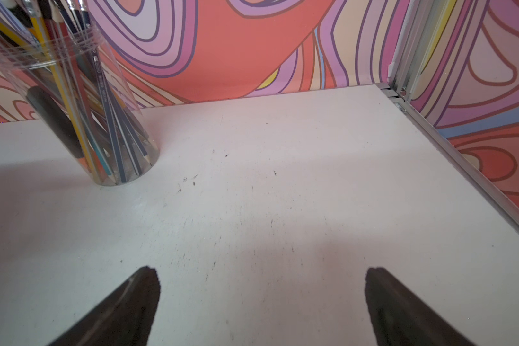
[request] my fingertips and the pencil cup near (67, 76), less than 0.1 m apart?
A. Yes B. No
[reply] B. No
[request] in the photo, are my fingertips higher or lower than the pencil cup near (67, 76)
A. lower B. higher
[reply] A. lower
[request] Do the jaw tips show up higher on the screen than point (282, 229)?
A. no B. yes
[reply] A. no
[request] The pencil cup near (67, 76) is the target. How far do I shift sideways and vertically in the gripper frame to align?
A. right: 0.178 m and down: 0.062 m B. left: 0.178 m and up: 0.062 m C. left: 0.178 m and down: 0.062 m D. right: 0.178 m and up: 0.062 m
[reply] B. left: 0.178 m and up: 0.062 m
